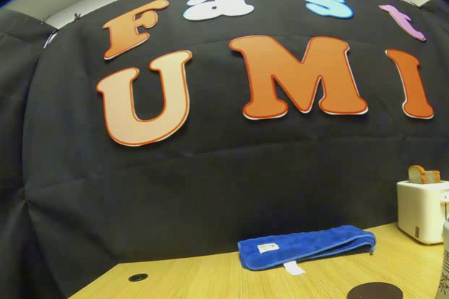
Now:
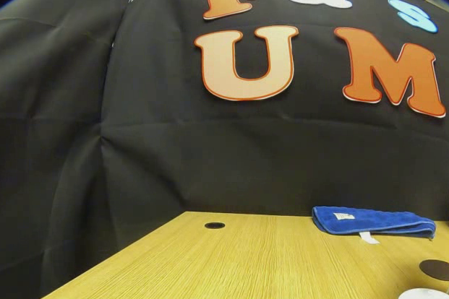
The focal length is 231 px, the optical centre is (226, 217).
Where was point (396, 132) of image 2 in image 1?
[311, 143]
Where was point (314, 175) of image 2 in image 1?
[230, 209]
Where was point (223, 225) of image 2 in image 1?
[146, 276]
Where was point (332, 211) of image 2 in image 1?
[257, 244]
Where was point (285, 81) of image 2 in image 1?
[182, 114]
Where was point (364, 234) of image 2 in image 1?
[289, 264]
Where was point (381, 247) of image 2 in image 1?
[305, 277]
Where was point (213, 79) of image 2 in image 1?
[115, 126]
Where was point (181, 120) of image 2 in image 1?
[90, 174]
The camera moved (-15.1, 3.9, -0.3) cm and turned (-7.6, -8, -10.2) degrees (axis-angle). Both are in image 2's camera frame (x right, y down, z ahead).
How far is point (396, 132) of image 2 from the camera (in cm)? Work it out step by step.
Same point in image 1: (311, 143)
Lens distortion: too large to triangulate
Estimated depth ~ 51.8 cm
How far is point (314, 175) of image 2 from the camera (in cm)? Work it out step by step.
Same point in image 1: (230, 209)
Lens distortion: too large to triangulate
Estimated depth ~ 65.1 cm
